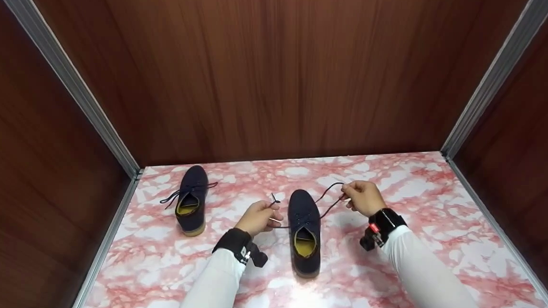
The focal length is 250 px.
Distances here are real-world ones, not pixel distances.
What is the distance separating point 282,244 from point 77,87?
719 mm

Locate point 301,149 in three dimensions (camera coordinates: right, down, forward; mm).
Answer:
(105, -16, 942)

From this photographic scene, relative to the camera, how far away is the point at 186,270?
0.661 m

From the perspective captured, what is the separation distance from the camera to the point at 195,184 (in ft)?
2.557

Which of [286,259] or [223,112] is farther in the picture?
[223,112]

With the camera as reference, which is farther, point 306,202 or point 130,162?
point 130,162

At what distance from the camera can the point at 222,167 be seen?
93.1 cm

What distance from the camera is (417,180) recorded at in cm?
84.4

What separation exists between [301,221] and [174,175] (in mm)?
518

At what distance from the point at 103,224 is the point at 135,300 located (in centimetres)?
32.1

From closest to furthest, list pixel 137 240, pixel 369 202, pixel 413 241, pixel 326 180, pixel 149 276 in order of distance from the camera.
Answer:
pixel 413 241 < pixel 369 202 < pixel 149 276 < pixel 137 240 < pixel 326 180

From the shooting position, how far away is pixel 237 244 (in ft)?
1.718

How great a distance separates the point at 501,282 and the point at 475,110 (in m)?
0.511

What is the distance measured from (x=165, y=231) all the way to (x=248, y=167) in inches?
13.38

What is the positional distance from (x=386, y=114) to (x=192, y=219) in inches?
27.46

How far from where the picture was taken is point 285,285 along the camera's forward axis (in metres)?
0.626

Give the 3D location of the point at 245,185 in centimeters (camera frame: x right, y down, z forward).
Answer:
(-9.8, 10.7, 86.5)

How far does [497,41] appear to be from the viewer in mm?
689

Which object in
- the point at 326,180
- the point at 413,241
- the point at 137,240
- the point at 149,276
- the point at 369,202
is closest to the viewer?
the point at 413,241

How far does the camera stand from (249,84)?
755 millimetres

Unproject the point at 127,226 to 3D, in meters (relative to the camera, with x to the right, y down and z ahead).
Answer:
(-0.454, 0.225, 0.771)

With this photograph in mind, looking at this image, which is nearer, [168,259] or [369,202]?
[369,202]

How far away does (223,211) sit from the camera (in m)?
0.791
